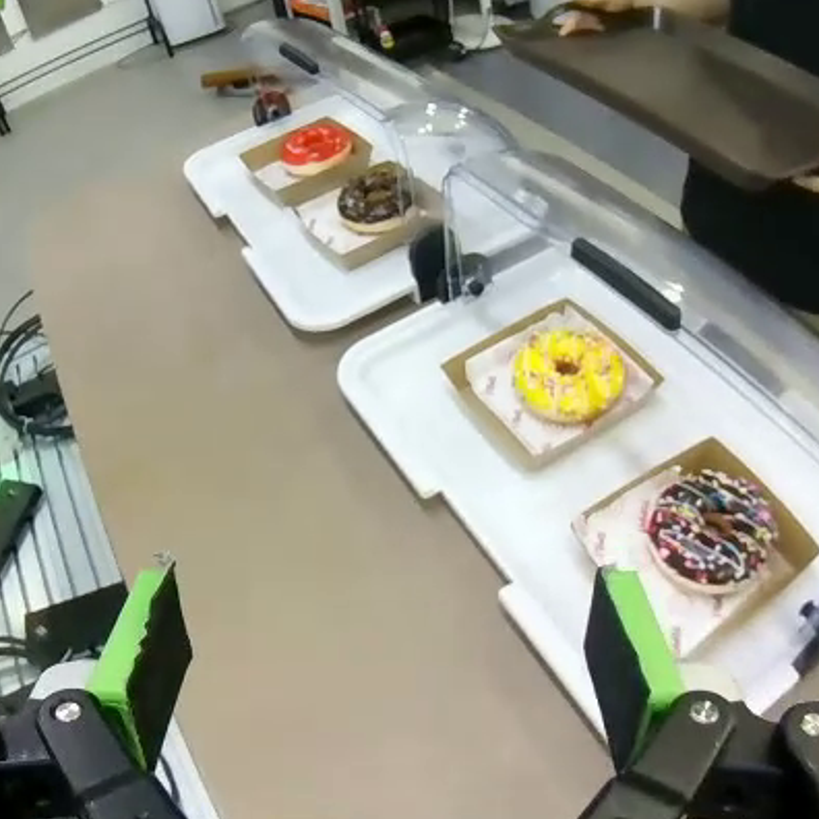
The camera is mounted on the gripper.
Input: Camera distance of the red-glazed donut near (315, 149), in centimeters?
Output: 92.8 cm
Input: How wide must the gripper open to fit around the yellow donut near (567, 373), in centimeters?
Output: 9.2 cm
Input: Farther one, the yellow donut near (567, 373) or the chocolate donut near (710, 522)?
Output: the yellow donut
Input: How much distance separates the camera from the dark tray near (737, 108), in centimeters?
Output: 62.9 cm
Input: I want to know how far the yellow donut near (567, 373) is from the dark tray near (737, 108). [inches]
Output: 12.7 in
